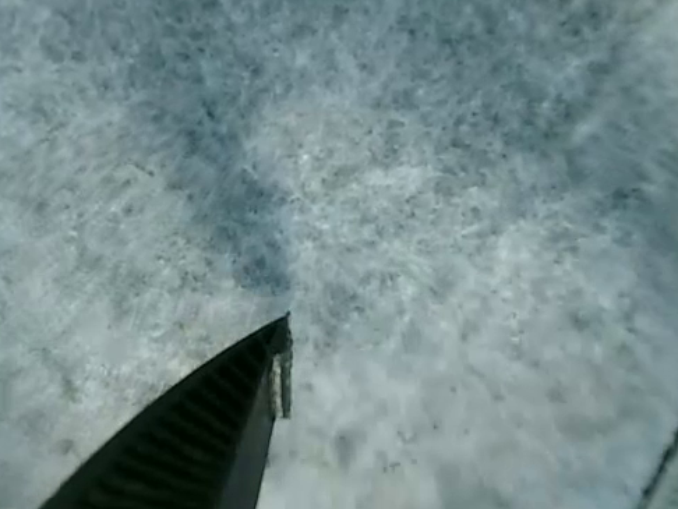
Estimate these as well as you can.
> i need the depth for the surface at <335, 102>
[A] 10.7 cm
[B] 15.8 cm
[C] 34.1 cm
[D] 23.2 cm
B
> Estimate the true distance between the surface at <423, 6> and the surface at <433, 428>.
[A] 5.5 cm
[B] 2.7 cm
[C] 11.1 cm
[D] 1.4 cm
C
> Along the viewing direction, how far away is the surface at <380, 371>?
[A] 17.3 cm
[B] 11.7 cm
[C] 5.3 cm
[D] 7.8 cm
A
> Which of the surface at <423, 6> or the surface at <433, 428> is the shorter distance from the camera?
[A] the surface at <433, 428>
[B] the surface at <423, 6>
B
